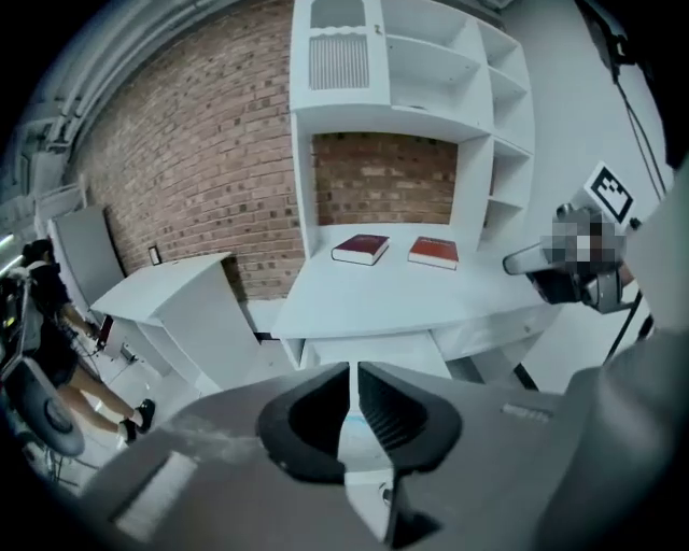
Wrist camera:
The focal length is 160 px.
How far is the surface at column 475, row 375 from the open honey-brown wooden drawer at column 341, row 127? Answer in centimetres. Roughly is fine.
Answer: This photo doesn't show any open honey-brown wooden drawer.
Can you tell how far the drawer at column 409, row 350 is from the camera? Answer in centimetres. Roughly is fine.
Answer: Depth: 41 cm.
